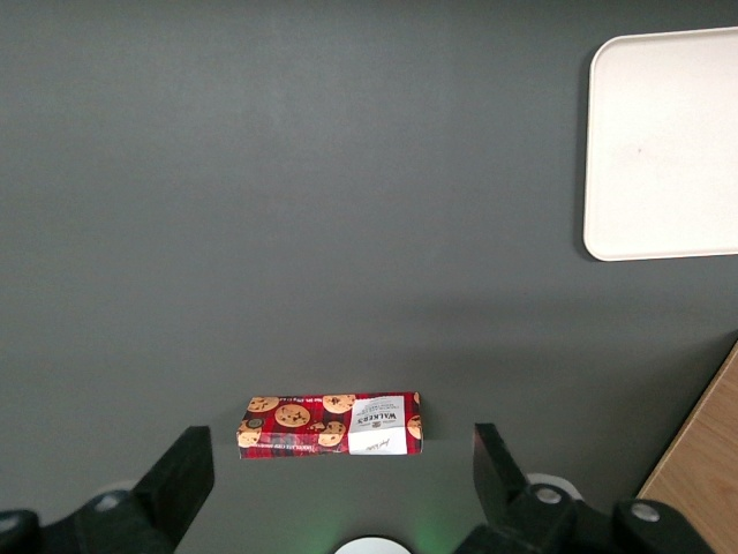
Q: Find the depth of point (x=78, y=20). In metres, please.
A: 0.539
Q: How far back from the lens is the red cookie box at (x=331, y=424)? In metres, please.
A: 0.591
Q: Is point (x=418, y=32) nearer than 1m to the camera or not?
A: Yes.
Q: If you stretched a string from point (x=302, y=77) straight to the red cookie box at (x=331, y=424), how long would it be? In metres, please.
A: 0.441
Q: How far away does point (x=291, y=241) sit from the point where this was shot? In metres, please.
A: 0.593
